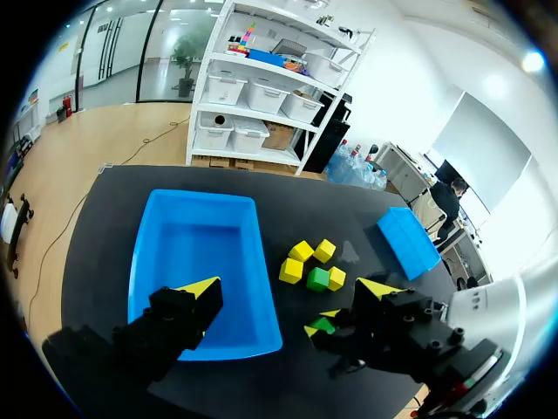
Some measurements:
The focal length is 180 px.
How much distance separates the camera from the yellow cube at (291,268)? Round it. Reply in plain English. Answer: 11 inches, roughly.
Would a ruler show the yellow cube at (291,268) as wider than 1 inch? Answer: yes
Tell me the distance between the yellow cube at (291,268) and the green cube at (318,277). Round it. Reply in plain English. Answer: Around 2 inches.
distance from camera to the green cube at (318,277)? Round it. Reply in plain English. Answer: Its depth is about 12 inches.
